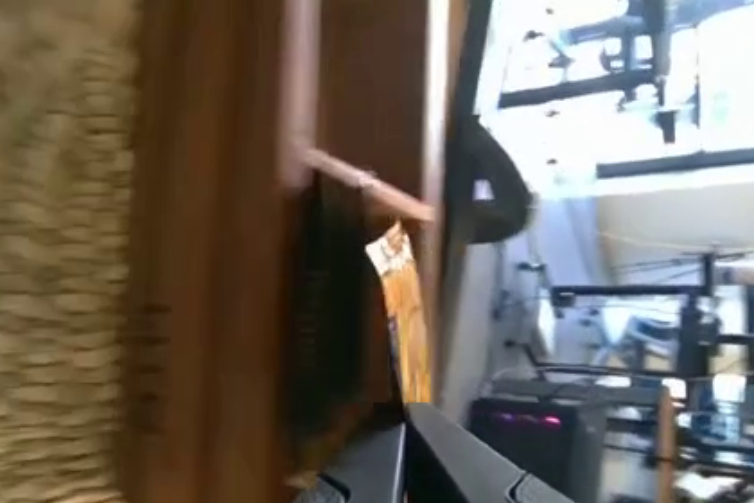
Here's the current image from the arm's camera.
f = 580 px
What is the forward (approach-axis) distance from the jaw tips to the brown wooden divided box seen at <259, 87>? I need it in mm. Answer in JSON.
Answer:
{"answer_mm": 39}
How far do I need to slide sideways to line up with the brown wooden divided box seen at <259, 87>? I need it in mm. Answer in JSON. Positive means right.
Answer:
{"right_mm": -31}
